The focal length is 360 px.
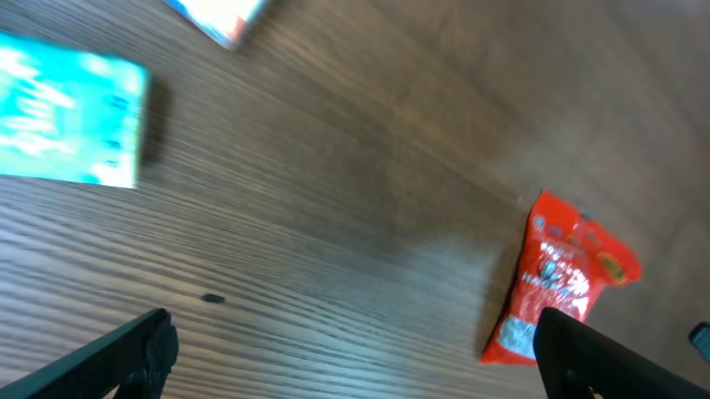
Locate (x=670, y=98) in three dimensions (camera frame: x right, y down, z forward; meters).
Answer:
(0.280, -0.091, 0.316)

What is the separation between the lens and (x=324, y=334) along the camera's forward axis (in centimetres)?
25.1

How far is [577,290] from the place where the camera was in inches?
12.52

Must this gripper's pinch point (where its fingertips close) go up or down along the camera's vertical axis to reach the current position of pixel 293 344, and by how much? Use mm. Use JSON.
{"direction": "down", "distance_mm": 64}

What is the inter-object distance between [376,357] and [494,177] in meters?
0.163

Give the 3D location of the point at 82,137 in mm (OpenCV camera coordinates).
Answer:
(-106, -24, 138)

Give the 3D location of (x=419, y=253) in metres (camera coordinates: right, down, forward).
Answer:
(0.047, 0.039, 0.262)

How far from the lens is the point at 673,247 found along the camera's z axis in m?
0.403

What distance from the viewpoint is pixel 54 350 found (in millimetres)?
187

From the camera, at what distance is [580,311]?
1.077 ft

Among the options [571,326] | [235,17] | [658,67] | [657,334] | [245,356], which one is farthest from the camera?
[657,334]

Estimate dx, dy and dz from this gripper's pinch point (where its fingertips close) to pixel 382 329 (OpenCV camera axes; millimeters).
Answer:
(21, 64, 175)

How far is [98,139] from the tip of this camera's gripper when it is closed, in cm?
12.5

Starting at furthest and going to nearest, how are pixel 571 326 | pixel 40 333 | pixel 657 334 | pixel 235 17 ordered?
pixel 657 334
pixel 40 333
pixel 235 17
pixel 571 326

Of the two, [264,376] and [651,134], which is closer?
[264,376]

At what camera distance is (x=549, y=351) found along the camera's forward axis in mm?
88

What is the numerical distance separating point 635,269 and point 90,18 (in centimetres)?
48.0

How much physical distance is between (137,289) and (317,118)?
0.136 metres

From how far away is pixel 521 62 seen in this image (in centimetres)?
24.3

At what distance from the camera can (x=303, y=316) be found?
24.0cm

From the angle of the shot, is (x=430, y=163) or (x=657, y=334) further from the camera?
(x=657, y=334)

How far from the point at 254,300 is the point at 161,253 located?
0.202ft

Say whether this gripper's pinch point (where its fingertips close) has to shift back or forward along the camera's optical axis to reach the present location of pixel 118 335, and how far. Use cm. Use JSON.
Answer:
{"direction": "back", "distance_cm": 1.9}

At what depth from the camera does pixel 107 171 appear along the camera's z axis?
14.7cm

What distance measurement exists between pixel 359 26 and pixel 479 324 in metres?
0.258

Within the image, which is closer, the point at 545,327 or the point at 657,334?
the point at 545,327

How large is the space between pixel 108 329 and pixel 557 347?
216mm
